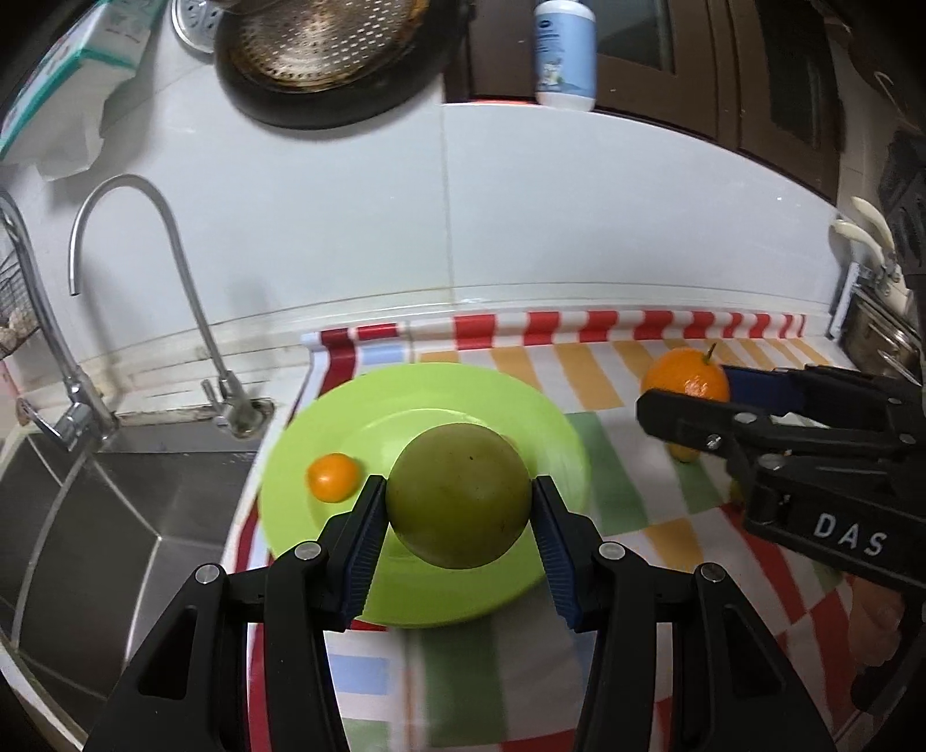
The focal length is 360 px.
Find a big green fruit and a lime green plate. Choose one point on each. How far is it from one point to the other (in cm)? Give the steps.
Big green fruit: pixel (458, 489), depth ≈ 9.5 cm
Lime green plate: pixel (368, 419), depth ≈ 27.8 cm
Offset across the image ≈ 7.3 cm
Depth offset = 27.8 − 9.5 = 18.3 cm
Total distance = √(offset across the image² + depth offset²) = √(7.3² + 18.3²) = 19.7 cm
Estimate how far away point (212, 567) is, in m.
0.06
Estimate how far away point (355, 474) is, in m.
0.22
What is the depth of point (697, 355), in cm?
12.2
